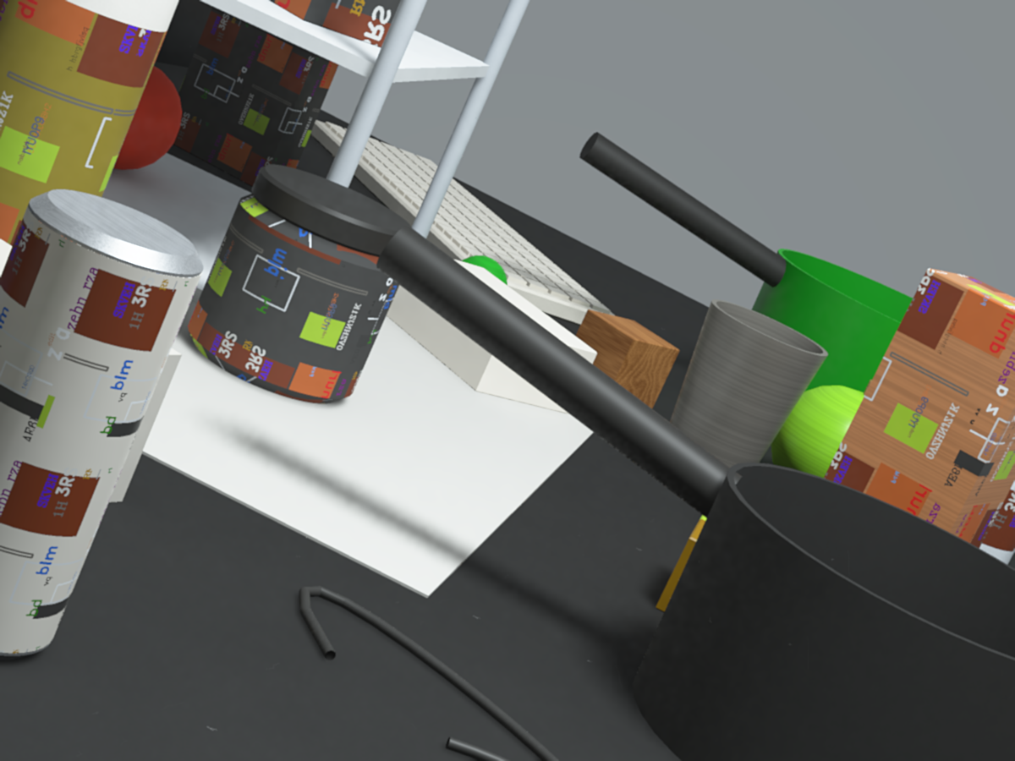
Prompt: Give the depth of the keyboard at (x=463, y=225) relative to the camera.
Options: 3.29 meters | 1.57 meters | 6.86 meters
Response: 1.57 meters

Prompt: Looking at this photo, what's the depth of the cube at (x=628, y=353)?
Options: 1.25 meters | 0.69 meters
Response: 1.25 meters

Prompt: Tell me how far into the scene the point at (x=175, y=213) sits, measured from the camera.
Options: 1.20 meters | 3.08 meters | 1.93 meters
Response: 1.20 meters

